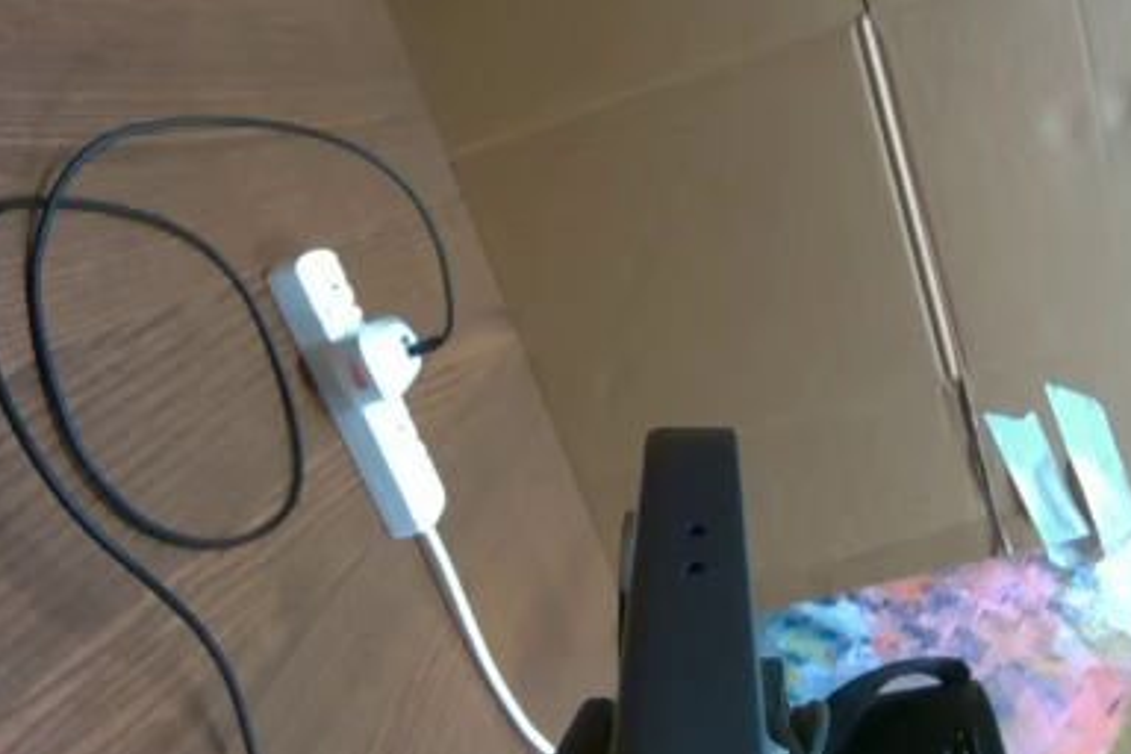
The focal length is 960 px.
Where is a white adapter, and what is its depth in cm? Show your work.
Location: (363, 369)
Edges: (312, 250), (439, 513)
Size in the image = sqrt((439 - 312)^2 + (513 - 250)^2) = 292 px
Physical size ≈ 20.4 cm
Distance = focal length * physical size / size in the image = 960 * 20.4 / 292 = 67.1 cm
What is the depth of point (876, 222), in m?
0.96
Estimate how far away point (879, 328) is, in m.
1.00
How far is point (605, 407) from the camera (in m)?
1.06
